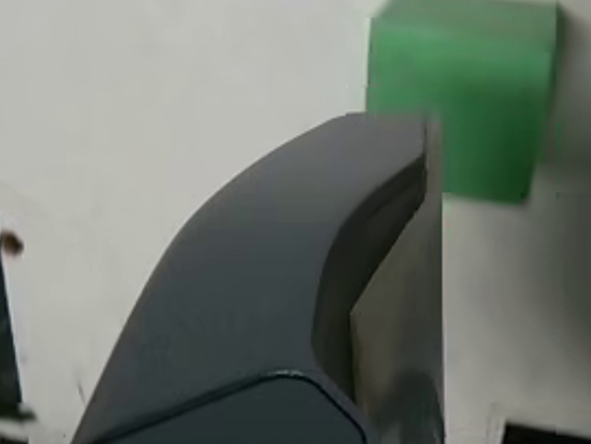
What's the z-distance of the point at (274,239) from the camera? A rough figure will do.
0.09 metres
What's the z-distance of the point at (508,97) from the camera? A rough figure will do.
0.18 metres
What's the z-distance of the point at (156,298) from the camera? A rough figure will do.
0.09 metres
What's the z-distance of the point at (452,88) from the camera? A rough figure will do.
0.18 metres
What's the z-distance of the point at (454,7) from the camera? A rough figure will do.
0.19 metres
